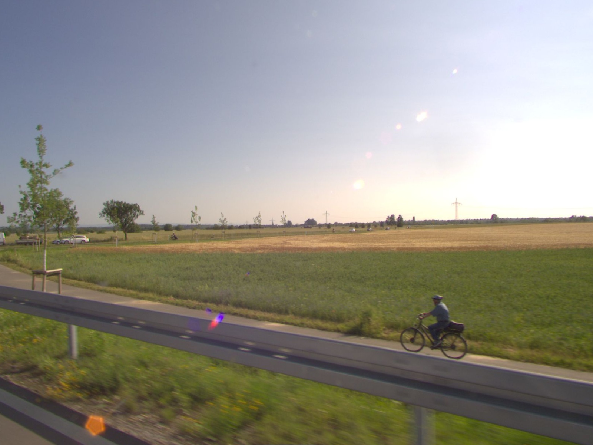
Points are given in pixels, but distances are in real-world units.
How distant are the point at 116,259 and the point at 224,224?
4187 centimetres

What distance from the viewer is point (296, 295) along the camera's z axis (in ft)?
55.4

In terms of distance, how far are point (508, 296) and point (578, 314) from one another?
10.9ft

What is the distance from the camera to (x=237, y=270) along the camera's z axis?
26.7 m

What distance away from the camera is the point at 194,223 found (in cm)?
6550

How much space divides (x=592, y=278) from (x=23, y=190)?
28.8 metres

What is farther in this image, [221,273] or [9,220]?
[221,273]

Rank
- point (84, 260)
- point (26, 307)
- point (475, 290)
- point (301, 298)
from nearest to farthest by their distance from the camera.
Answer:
point (26, 307)
point (301, 298)
point (475, 290)
point (84, 260)

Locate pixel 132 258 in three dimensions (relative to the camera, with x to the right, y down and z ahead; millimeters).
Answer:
(-15680, 3292, 34262)

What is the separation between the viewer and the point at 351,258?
115 feet

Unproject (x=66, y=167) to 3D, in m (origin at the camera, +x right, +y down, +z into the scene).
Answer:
(-7.65, -1.75, 11.94)

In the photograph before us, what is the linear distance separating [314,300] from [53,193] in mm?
10555

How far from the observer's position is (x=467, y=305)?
15773 mm

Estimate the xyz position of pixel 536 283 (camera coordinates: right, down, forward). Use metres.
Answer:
(13.85, 3.38, 21.35)

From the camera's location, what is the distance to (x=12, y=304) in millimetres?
4712

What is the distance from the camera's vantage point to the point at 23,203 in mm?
10750

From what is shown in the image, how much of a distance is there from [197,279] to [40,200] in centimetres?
1316

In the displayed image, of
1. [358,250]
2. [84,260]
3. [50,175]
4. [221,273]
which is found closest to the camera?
[50,175]

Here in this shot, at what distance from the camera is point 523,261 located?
33.2 metres

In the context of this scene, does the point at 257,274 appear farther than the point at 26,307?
Yes

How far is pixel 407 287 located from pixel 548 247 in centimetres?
3589

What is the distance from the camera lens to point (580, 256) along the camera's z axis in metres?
36.4

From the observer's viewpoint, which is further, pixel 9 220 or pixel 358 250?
pixel 358 250
